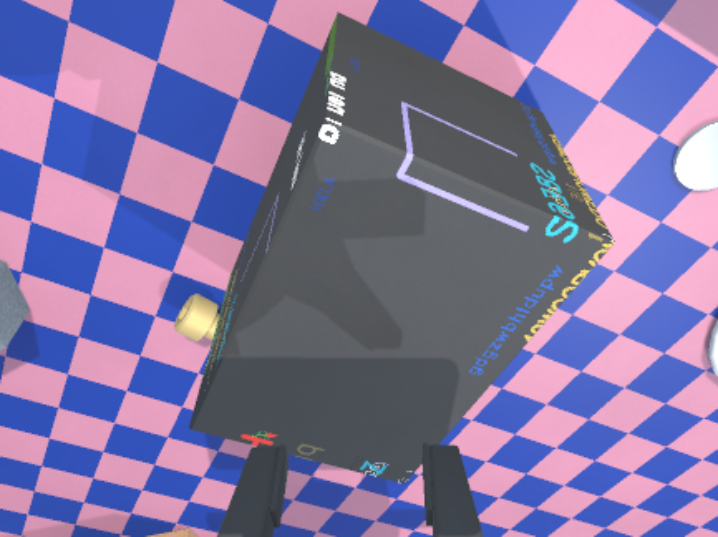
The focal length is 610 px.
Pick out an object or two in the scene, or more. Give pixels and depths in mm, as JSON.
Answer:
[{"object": "box", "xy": [393, 261], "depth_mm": 130}, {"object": "bolt", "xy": [198, 319], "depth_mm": 215}, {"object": "coin", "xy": [713, 154], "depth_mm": 188}]

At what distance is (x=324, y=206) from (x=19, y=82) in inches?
4.48

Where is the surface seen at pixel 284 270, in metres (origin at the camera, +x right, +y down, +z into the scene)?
(-0.016, 0.001, 0.131)

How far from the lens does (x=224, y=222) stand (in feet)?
0.679

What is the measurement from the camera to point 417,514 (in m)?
0.319

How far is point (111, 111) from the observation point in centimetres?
18.3

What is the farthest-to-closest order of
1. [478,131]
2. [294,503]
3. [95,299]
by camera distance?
1. [294,503]
2. [95,299]
3. [478,131]

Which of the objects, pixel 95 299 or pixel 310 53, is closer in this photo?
pixel 310 53

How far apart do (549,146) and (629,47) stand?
4.2 centimetres

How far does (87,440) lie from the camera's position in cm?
28.0

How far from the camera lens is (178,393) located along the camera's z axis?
260mm

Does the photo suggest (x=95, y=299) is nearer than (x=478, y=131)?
No

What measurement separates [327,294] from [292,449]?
0.059 m

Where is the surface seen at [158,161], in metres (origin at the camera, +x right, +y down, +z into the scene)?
(-0.063, -0.033, 0.193)

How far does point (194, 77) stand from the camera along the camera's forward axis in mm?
177

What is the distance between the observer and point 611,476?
0.298 meters

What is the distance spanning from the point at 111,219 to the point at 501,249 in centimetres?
13.8

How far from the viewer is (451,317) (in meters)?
0.139
